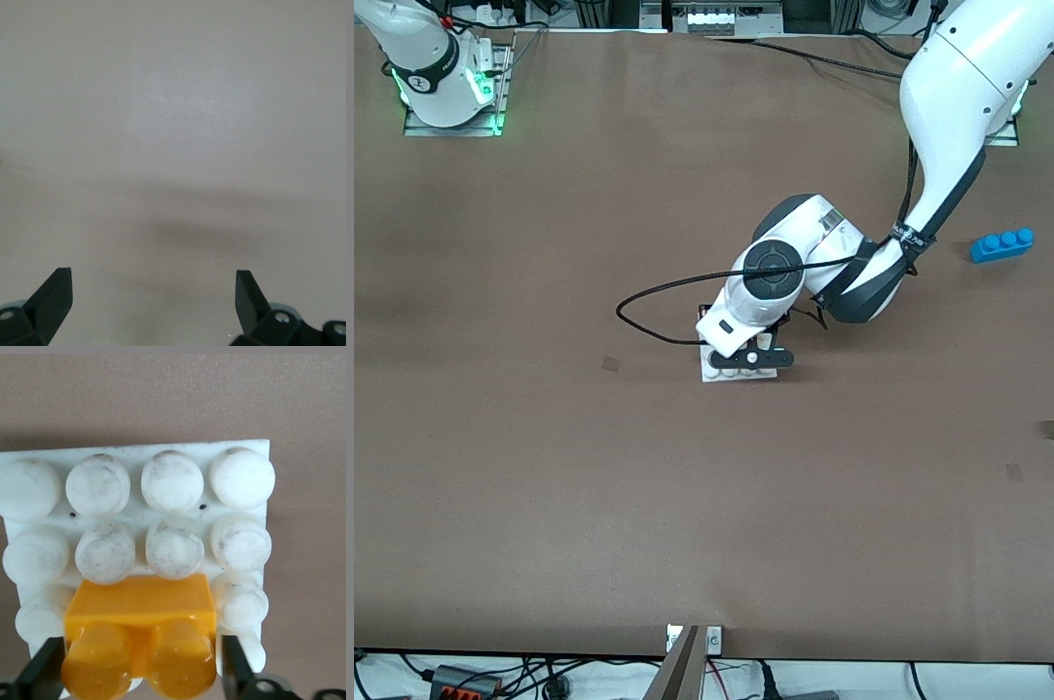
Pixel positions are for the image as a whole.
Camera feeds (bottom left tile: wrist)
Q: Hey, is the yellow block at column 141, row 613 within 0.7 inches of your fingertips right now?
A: No.
